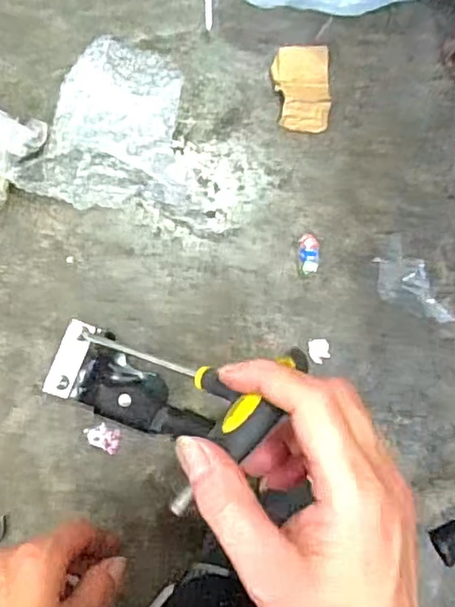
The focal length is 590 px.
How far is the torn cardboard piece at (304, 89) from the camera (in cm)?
48.6
